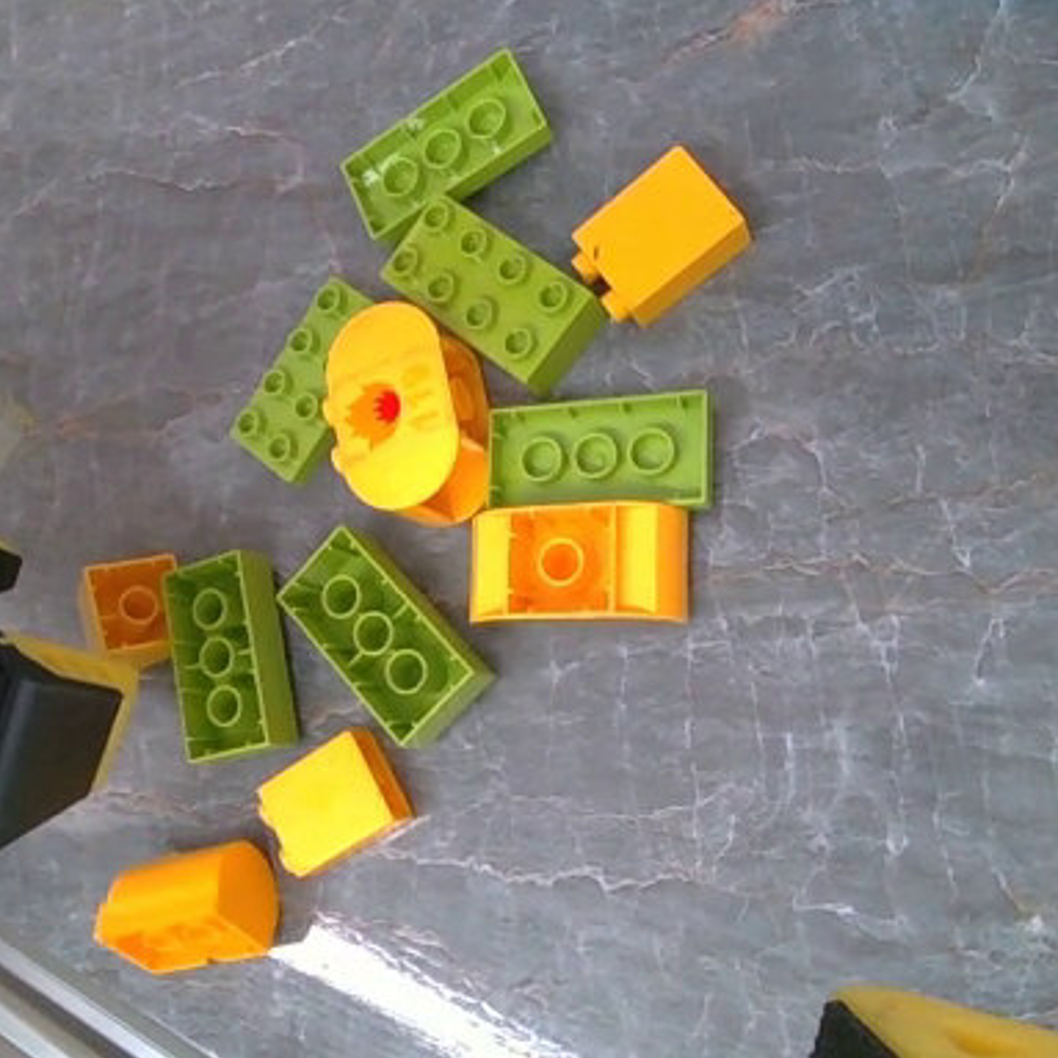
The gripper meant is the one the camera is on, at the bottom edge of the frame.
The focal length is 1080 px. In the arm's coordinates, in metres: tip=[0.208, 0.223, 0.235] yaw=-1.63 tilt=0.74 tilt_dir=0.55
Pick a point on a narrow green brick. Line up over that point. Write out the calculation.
Narrow green brick: pixel (227, 650)
Where the gripper would land: (768, 857)
Error right in the picture ≈ -0.163 m
Error up in the picture ≈ 0.062 m
Picture right, in the arm's axes = (cos(yaw), sin(yaw)) = (cos(-1.63), sin(-1.63)) = (-0.059, -0.998)
Picture up, in the arm's axes = (-sin(yaw), cos(yaw)) = (0.998, -0.059)
Move = error right × picture right + error up × picture up = -0.163 × (-0.059, -0.998) + 0.062 × (0.998, -0.059) = (0.071, 0.159) m
Target = tip + move = (0.208, 0.223) + (0.071, 0.159) = (0.279, 0.382) m
Distance to move = √(0.071² + 0.159²) = 0.174 m
Lined up already (within 0.02 m)? 0.174 ≥ 0.02, so no
